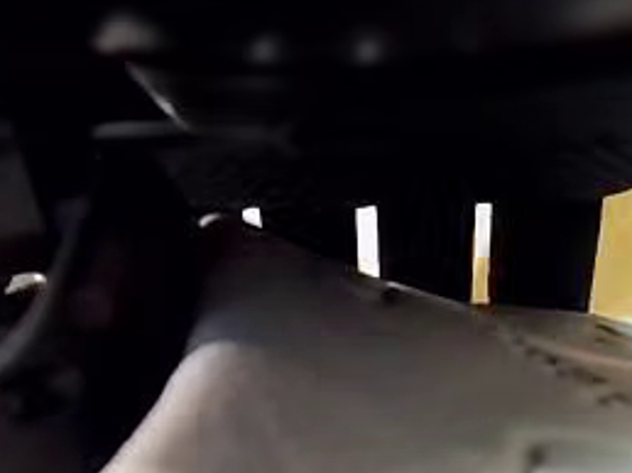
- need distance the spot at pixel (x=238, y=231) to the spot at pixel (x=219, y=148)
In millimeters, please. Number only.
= 23
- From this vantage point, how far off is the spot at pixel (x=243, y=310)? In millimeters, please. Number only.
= 77
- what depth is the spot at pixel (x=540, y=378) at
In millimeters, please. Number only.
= 77
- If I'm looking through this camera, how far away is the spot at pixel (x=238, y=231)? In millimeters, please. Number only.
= 86
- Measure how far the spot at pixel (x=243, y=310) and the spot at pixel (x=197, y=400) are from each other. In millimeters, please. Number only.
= 14
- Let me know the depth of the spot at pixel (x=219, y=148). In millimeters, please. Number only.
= 64
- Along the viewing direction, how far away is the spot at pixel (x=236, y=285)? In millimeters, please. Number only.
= 80
